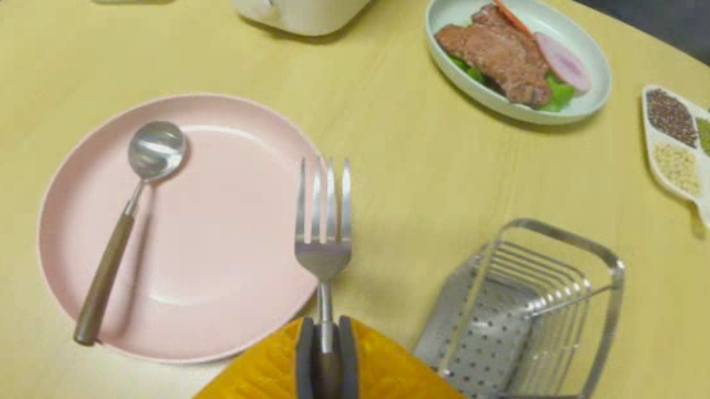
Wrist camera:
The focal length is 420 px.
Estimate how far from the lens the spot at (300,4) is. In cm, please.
34 centimetres.
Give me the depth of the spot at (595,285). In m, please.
0.28 metres.
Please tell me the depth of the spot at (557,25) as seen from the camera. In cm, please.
40 centimetres.
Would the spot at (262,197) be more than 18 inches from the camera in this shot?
No.
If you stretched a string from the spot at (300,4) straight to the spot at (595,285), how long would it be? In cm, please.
36 centimetres.
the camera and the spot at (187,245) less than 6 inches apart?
No.
